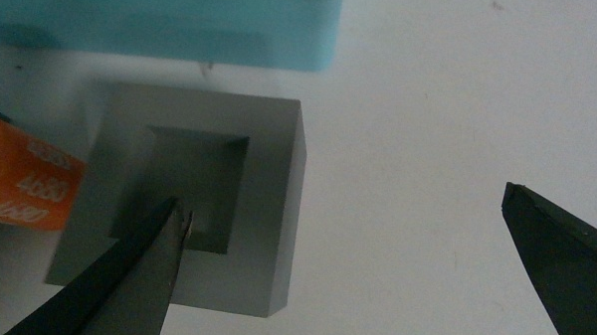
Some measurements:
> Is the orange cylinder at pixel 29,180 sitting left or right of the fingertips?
Left
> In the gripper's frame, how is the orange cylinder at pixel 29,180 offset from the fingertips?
5.5 in left, then 2.3 in down, then 3.0 in forward
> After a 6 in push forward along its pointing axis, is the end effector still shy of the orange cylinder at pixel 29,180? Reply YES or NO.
NO
